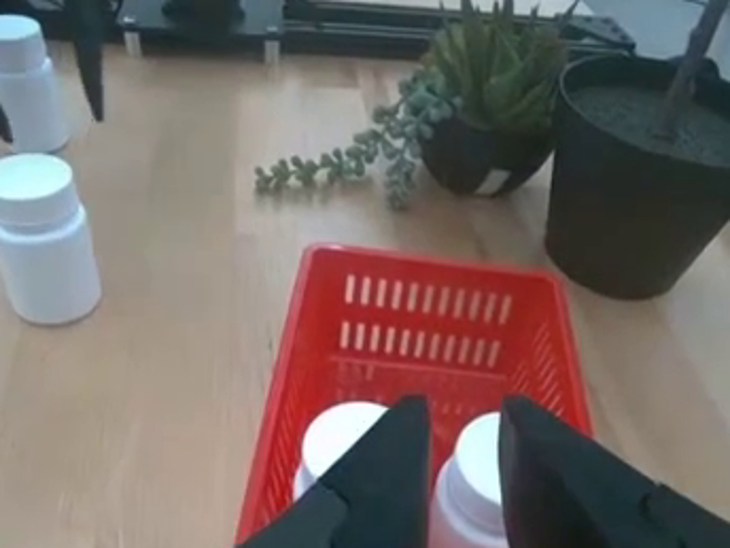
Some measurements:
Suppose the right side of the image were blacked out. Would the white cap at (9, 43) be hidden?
no

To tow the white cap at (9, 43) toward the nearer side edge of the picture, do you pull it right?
no

